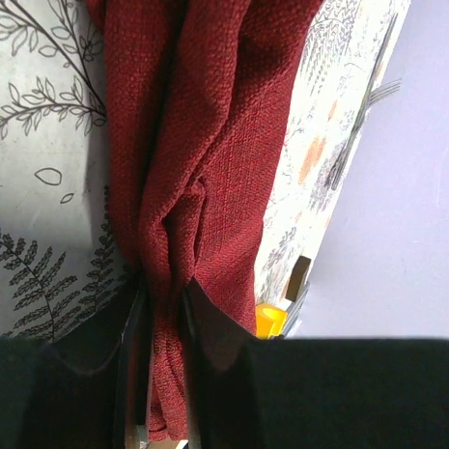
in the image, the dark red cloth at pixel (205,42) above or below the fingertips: above
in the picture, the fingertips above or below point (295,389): above
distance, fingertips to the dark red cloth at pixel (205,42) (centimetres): 8.5
